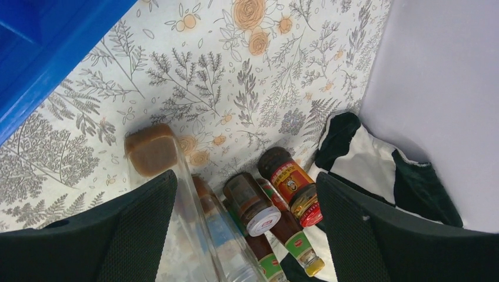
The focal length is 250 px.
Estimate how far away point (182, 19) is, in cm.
22.8
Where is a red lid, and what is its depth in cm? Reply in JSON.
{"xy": [310, 218], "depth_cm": 38.6}
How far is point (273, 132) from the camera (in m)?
0.426
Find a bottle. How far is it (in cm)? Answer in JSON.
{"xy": [279, 170], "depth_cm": 42.6}
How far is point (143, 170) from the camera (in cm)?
25.0
